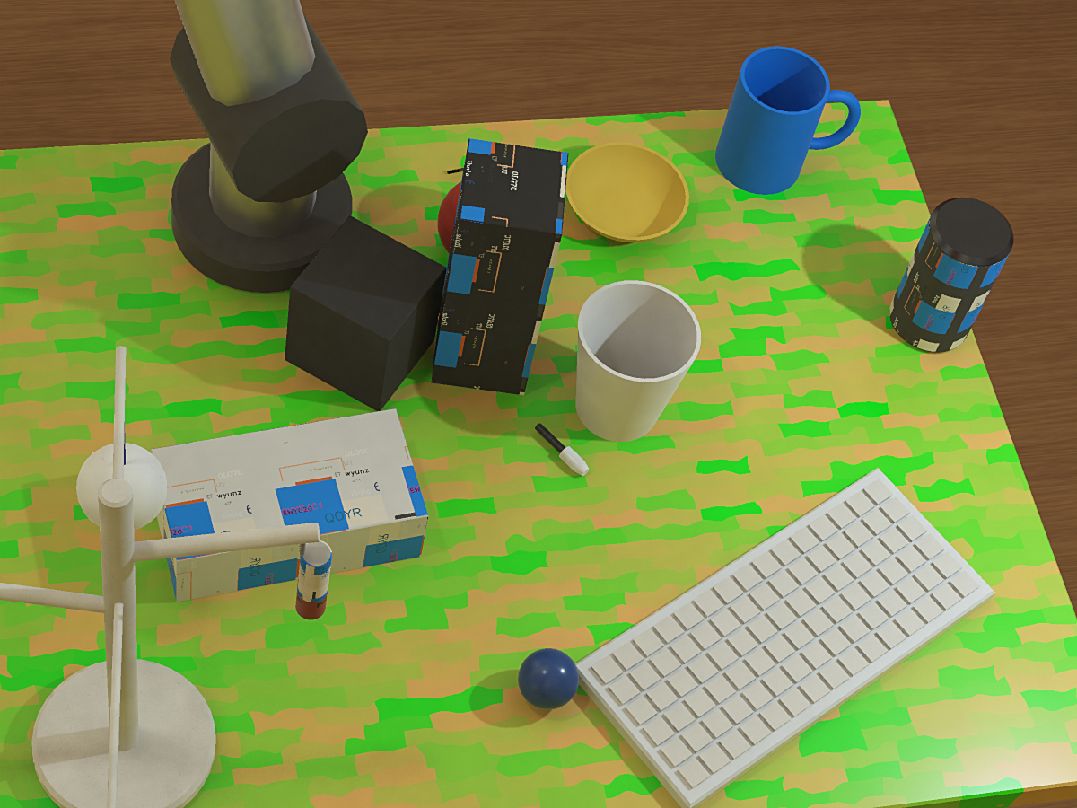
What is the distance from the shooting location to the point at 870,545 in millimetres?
1636

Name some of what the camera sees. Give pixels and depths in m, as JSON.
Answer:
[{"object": "box", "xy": [499, 266], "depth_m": 1.559}, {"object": "plug", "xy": [564, 452], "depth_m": 1.653}]

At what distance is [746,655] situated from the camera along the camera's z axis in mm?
1573

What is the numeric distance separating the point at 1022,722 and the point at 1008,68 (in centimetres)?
180.8

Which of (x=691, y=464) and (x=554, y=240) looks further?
(x=691, y=464)

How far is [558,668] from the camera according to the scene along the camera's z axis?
151.5 cm

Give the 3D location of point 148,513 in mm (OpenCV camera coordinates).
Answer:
(-245, 69, 1393)

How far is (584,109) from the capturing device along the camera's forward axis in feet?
10.034

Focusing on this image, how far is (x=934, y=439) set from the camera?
1.719 meters

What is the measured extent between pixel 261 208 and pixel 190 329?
0.107m

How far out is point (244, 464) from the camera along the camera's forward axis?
155.2 centimetres

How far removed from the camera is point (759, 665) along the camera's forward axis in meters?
1.566

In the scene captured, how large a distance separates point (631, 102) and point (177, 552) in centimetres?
190.9

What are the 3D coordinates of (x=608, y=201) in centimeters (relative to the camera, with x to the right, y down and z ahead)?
(5.7, -16.5, 180.3)

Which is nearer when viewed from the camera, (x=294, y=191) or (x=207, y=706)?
(x=207, y=706)

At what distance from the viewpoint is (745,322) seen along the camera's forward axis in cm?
175.8

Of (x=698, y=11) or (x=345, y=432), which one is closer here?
(x=345, y=432)

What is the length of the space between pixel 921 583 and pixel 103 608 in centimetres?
62.2
